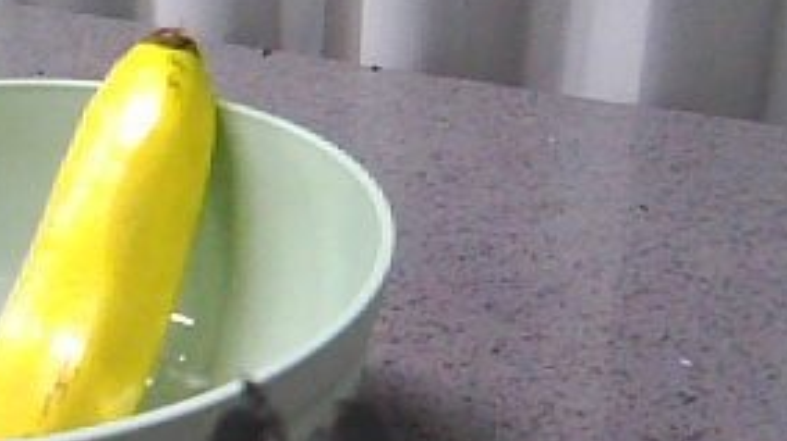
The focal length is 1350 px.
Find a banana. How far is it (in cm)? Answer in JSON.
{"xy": [65, 361], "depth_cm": 34.4}
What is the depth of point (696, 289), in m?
0.51
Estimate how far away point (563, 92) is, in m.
0.72
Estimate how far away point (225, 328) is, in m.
0.39
